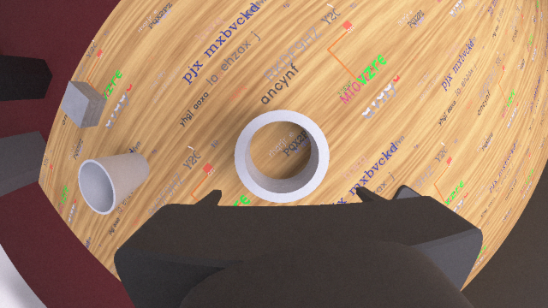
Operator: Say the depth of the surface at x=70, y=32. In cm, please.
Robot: 77.7 centimetres
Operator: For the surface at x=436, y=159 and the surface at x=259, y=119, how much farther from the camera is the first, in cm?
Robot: 5.7 centimetres
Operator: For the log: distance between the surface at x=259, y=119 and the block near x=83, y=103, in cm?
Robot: 25.3 centimetres
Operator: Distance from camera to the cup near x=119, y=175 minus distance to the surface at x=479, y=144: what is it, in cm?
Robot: -6.6 centimetres
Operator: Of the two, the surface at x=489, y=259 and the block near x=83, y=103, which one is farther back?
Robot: the surface at x=489, y=259
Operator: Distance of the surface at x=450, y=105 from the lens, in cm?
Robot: 25.1 centimetres
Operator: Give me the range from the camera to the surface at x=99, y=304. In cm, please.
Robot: 122.2 centimetres
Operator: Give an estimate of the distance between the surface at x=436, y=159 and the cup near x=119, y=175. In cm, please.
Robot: 42.9 centimetres
